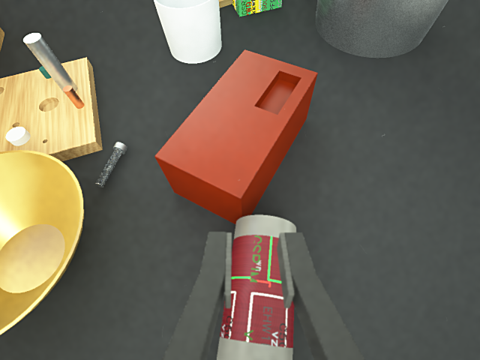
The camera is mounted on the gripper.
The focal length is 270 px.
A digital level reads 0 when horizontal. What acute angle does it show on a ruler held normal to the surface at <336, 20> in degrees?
3 degrees.
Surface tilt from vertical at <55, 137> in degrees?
90 degrees.
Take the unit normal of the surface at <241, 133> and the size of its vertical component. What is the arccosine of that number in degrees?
0 degrees.
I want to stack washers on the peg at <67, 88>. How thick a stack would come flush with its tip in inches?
1 inch.
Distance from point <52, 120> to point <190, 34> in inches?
7 inches.
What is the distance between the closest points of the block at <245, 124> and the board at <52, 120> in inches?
4 inches.
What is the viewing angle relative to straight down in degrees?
30 degrees.
